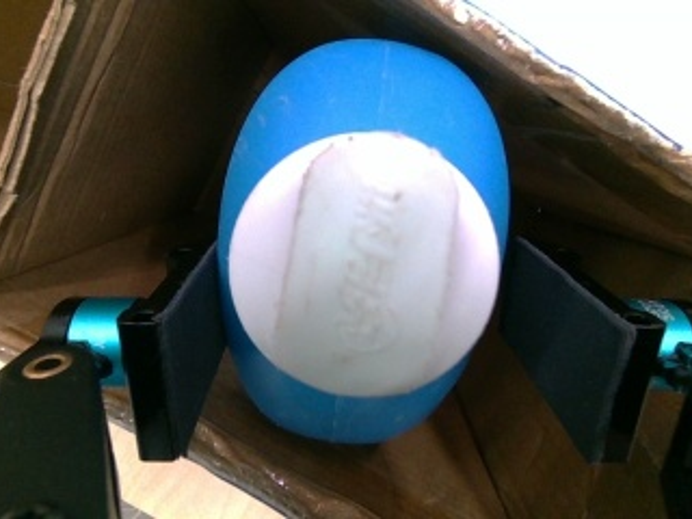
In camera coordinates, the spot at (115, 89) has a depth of 108 mm.
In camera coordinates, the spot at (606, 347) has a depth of 75 mm.
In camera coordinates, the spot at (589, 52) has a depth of 230 mm.
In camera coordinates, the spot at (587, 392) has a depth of 79 mm.
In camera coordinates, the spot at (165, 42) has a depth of 120 mm.
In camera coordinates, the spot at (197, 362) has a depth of 82 mm.
